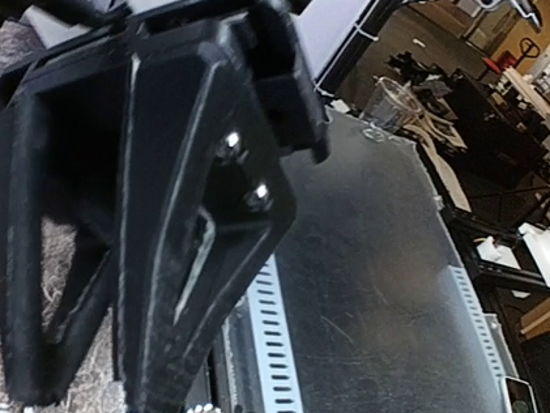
How far away from the viewer does the surface at (520, 251) sit? Answer in m.

0.821 meters.

How far off is the surface at (20, 45) from whoever took this picture? Answer in m.

0.471 meters.

What distance is the surface at (244, 43) from the camera at? Answer in m.

0.109 meters.

